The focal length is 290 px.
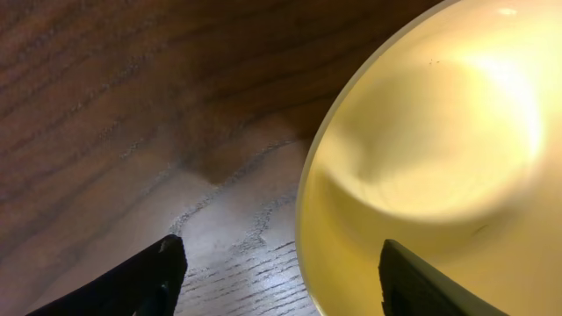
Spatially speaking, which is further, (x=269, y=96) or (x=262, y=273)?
(x=262, y=273)

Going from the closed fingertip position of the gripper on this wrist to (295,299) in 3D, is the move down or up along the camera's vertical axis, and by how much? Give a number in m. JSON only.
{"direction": "down", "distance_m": 0.034}

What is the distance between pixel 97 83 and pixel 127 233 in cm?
6.4

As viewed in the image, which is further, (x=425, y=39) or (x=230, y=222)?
(x=230, y=222)

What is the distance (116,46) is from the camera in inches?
4.15

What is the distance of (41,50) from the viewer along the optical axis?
4.12 inches

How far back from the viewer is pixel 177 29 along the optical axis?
10.5 centimetres

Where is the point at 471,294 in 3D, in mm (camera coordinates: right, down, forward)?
(42, 30, 61)

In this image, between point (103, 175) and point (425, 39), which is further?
point (103, 175)

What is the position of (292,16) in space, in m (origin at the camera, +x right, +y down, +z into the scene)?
(0.005, -0.052, 0.105)

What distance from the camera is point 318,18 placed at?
10.5 cm

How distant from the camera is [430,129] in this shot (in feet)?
0.373

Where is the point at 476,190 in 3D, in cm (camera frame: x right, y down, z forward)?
(8.5, 1.4, 12.2)

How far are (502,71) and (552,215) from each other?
63 mm

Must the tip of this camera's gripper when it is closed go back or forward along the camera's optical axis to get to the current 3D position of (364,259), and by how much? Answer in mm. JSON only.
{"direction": "forward", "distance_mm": 22}

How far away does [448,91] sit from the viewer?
11.1 cm

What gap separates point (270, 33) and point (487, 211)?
119 mm

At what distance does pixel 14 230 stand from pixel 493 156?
207 millimetres

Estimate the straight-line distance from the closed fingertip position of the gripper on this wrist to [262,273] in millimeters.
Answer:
43

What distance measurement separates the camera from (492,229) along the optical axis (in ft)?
0.407

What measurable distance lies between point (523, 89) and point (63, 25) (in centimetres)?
17.5

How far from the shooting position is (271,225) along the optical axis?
12.6 centimetres

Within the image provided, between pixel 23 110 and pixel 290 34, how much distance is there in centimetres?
10.8

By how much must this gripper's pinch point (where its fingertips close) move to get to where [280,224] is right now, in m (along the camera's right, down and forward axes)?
(0.001, -0.005, 0.032)

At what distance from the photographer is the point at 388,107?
11.0 cm
